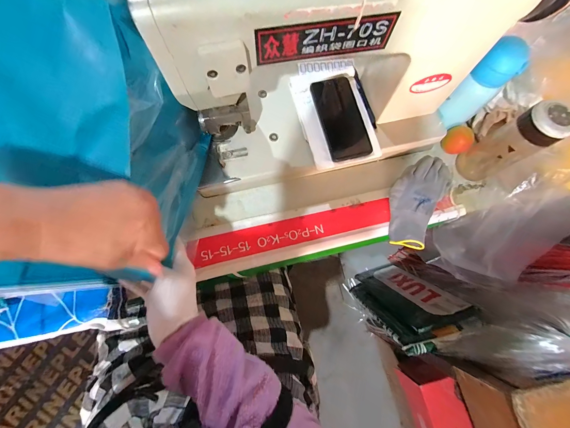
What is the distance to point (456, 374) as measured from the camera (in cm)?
54.3

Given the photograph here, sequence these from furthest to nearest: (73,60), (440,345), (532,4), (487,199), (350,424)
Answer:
(350,424) > (440,345) > (487,199) > (532,4) > (73,60)

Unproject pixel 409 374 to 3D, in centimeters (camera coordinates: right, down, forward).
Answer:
(34.7, 44.8, 68.2)

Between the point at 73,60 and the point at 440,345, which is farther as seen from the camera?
the point at 440,345

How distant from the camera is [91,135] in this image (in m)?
0.254

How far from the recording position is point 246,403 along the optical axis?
25.7 centimetres

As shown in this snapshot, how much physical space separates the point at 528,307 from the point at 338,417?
0.821m

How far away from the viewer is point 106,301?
0.399 metres

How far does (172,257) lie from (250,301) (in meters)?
0.237

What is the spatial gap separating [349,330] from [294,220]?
2.705ft

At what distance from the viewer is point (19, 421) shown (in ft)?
1.568

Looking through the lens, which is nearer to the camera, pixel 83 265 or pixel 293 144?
pixel 83 265

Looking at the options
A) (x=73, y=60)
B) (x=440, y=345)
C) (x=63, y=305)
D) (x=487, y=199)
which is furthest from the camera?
(x=440, y=345)

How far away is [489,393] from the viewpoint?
0.452 meters

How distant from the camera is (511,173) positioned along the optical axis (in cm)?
48.9

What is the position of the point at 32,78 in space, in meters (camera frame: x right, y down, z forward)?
(-0.244, -0.130, 0.236)

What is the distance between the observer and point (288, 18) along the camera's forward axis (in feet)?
0.826

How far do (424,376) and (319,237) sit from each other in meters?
0.509

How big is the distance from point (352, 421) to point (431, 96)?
1201 mm

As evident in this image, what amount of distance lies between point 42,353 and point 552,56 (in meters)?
1.225

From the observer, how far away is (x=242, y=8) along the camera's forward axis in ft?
0.777

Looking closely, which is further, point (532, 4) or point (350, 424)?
point (350, 424)

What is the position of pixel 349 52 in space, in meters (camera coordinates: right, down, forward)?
(0.081, -0.202, 0.307)
